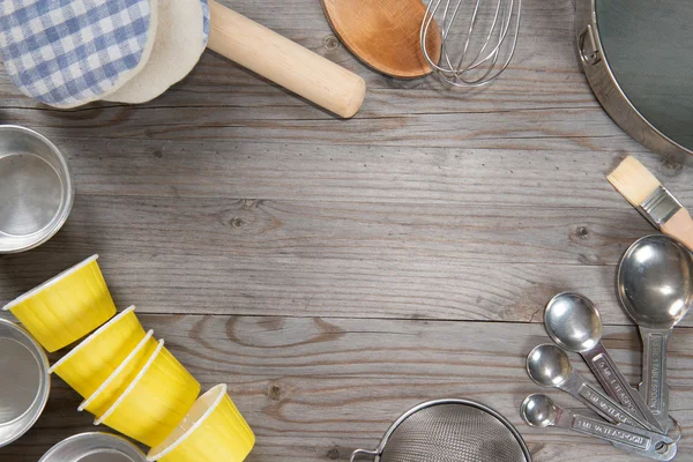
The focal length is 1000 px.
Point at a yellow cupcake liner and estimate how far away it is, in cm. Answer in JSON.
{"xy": [154, 400], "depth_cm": 51.5}
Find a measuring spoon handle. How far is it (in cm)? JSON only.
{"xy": [655, 371], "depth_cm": 55.3}
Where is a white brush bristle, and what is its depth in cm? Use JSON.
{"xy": [633, 180], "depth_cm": 55.3}
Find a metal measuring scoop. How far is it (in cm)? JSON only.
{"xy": [588, 344], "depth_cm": 55.6}
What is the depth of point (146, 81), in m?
0.518
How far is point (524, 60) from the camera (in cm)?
56.2
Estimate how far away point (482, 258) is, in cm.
56.1
